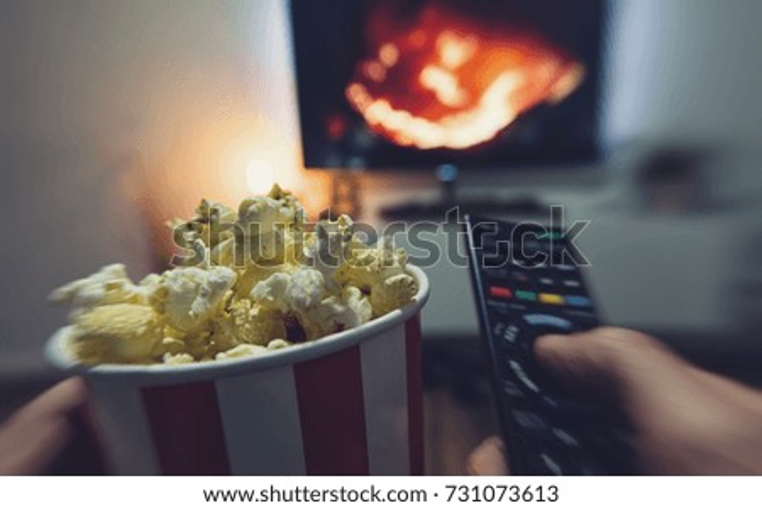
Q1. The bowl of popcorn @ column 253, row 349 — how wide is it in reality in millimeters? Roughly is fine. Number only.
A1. 138

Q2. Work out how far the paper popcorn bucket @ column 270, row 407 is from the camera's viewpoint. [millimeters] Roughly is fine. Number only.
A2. 206

